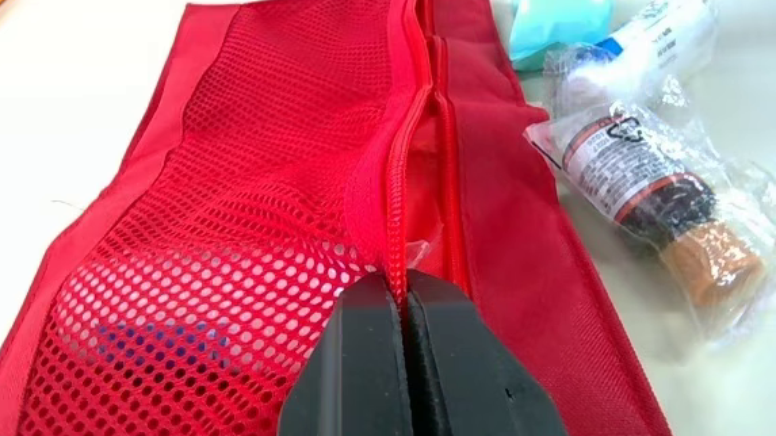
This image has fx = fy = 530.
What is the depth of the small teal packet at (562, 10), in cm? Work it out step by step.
Actual size ≈ 4.0 cm
Edges: (515, 10), (612, 10)
Size in pixels = 612 - 515 = 97 px
Depth = focal length · actual size / size in pixels = 530 · 4.0 / 97 = 21.9 cm
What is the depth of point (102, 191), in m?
0.212
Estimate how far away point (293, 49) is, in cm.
22.1
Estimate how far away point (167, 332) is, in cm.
12.1
